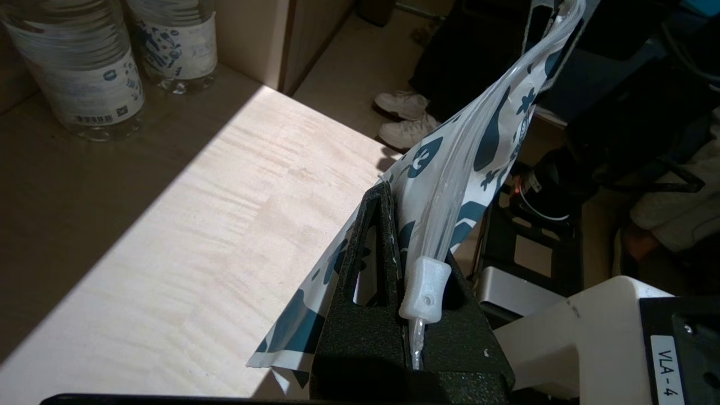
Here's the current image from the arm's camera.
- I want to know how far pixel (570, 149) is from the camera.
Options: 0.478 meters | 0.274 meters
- 0.478 meters
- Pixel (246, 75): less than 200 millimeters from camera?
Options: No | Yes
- No
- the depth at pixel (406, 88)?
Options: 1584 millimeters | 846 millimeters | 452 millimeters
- 1584 millimeters
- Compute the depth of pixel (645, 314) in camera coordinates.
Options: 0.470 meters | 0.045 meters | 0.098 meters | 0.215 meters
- 0.215 meters
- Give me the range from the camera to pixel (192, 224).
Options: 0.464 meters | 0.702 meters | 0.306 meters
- 0.306 meters
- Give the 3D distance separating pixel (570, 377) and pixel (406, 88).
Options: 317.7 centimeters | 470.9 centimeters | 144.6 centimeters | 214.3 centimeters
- 144.6 centimeters
